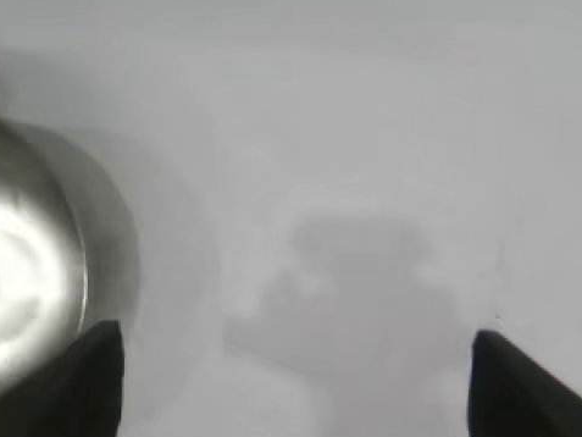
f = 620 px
The z-distance from the camera to point x=4, y=101 is 47.9 cm.
Relative to the camera, point x=111, y=339 sits at a depth of 11.6 cm.
The distance separating point x=140, y=383 and point x=22, y=206 is roughly 14.7 cm.
Point x=242, y=111 lies at roughly 45.6 cm from the camera.
The depth of point x=140, y=383 is 43.8 cm.
The Euclidean distance from point x=4, y=101 to point x=242, y=111 measures 18.2 cm.
The image puts point x=254, y=9 at a depth of 46.7 cm.
The range from the camera to point x=22, y=206 is 44.0 cm.
